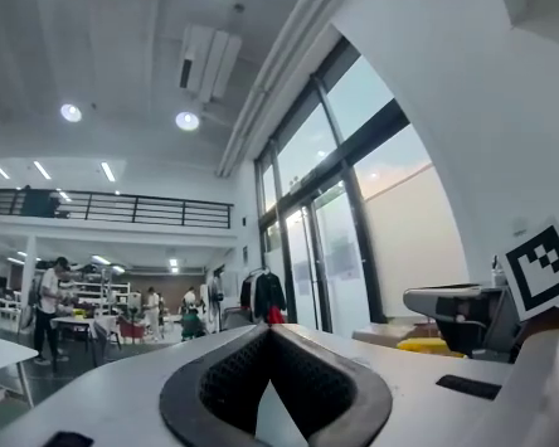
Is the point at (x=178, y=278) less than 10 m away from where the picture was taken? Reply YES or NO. YES
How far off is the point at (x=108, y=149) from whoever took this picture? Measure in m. Approximately 3.786 m.
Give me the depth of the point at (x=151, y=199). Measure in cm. Approximately 431.0 cm.
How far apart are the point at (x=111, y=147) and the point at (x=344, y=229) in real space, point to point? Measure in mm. About 5826 mm.
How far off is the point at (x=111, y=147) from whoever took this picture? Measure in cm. The depth is 381.9 cm.
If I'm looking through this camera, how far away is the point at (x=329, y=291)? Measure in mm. It's 2485 mm away.
